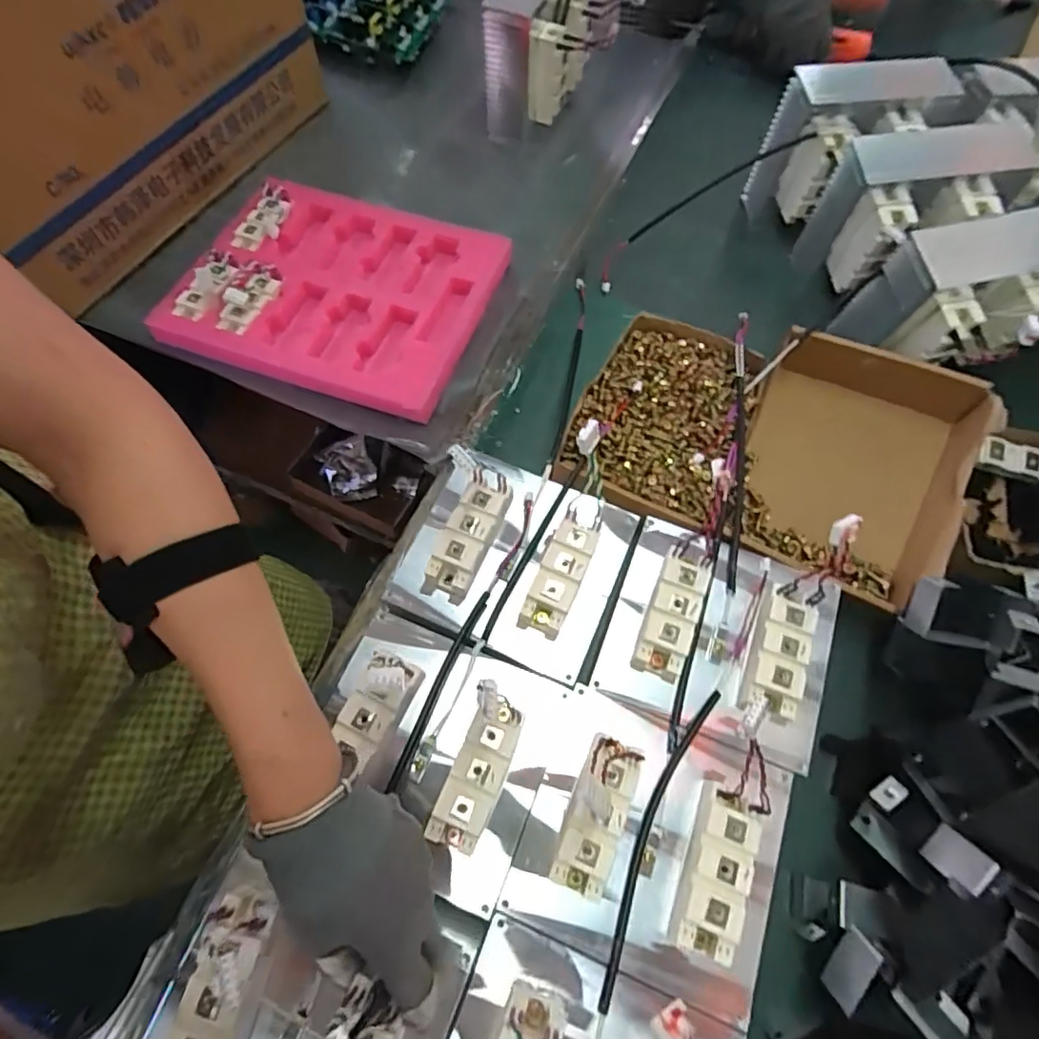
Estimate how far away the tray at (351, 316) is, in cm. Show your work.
Opposite edges: (198, 256), (472, 337)
Real span ≈ 31.2 cm
Span in pixels = √((472 - 198)² + (337 - 256)²) = 286 px
Focal length ≈ 580 px
Distance = focal length × real span / span in pixels = 580 × 31.2 / 286 = 63.3 cm
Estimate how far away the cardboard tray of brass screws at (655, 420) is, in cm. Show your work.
Opposite edges: (686, 325), (628, 497)
Real span ≈ 17.3 cm
Span in pixels = √((686 - 628)² + (497 - 325)²) = 182 px
Distance = focal length × real span / span in pixels = 580 × 17.3 / 182 = 55.1 cm
